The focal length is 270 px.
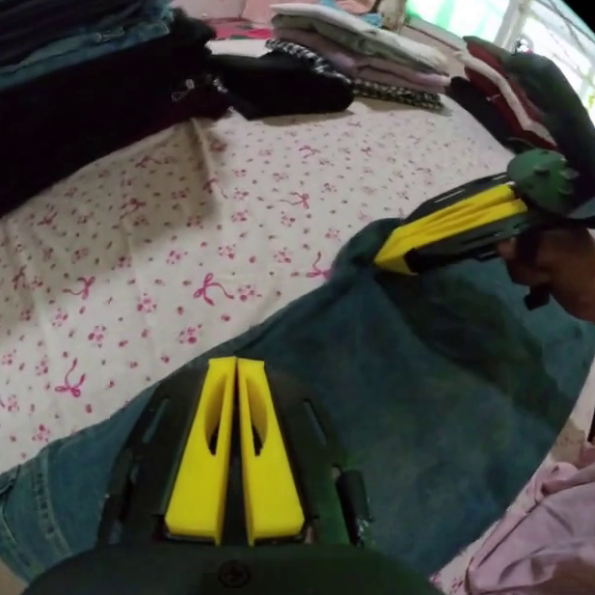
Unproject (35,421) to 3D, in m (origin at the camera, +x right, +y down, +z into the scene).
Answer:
(-0.211, 0.090, 0.133)

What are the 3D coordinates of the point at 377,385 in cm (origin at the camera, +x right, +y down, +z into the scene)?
(6.1, 6.1, 19.1)

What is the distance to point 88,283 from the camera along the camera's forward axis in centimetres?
20.0

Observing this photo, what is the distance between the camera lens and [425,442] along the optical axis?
0.178 m

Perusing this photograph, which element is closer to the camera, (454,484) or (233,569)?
(233,569)

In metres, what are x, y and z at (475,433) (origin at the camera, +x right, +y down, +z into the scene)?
(0.158, 0.101, 0.189)

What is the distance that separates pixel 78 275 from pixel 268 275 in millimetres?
180

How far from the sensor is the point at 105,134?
0.274m

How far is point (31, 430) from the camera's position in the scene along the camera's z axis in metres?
0.129

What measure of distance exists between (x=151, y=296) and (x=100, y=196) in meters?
0.166

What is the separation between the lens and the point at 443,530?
0.145 meters

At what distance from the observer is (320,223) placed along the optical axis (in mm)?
273

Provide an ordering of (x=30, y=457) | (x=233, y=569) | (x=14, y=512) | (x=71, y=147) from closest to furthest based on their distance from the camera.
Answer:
(x=233, y=569), (x=14, y=512), (x=30, y=457), (x=71, y=147)

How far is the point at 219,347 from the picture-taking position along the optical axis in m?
0.189

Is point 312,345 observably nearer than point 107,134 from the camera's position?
Yes

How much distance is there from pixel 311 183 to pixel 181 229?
150mm

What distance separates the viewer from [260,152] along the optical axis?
320mm

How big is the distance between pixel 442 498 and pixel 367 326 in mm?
148

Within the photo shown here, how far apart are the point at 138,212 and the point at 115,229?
0.030 m

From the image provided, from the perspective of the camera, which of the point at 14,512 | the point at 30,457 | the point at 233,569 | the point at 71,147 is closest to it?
the point at 233,569

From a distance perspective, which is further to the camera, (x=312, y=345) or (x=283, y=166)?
(x=283, y=166)

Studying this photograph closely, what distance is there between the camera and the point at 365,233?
0.766 ft

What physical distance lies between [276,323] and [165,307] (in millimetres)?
92
